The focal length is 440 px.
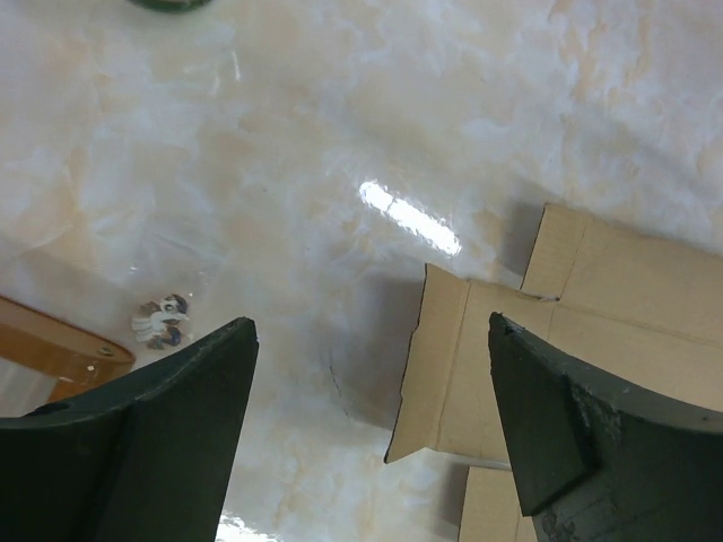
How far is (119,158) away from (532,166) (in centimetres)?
21.0

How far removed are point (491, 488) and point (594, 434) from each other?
0.18 metres

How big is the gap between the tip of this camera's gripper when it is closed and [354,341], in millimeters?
72

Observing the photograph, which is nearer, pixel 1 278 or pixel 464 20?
pixel 1 278

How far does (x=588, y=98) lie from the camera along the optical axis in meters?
0.25

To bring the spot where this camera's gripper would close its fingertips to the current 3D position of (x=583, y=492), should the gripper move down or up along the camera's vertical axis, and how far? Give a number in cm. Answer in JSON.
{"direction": "down", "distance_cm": 2.2}

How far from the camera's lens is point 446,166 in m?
0.23

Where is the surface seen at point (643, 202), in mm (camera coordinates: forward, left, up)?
(256, -162, 40)

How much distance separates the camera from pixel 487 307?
9.21 inches

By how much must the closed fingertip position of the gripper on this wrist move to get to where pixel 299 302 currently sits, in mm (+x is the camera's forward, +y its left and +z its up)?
(66, 34, 4)

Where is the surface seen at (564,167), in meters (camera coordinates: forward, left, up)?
(0.247, -0.111, 0.059)

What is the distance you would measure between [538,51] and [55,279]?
0.894 feet

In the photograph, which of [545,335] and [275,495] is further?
[545,335]

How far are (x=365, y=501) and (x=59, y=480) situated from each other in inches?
7.29

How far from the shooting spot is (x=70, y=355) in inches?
6.29

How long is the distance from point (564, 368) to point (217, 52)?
0.681ft

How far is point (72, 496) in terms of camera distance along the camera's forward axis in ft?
0.20

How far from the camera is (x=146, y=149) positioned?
20.4 centimetres

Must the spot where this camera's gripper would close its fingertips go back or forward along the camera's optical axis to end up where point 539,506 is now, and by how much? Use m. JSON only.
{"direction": "back", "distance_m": 0.047}

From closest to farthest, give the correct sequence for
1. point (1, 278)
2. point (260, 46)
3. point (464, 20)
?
1. point (1, 278)
2. point (260, 46)
3. point (464, 20)

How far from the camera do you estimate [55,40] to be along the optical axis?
0.650 ft

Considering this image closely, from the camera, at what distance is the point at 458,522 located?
226mm

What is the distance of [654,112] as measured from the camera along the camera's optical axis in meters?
0.26

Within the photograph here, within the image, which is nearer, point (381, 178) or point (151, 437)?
point (151, 437)

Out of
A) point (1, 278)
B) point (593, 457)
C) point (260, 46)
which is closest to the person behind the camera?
point (593, 457)

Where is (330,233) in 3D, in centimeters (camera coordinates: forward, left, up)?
(21.9, 1.8, 1.9)

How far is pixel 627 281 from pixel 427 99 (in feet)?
0.50
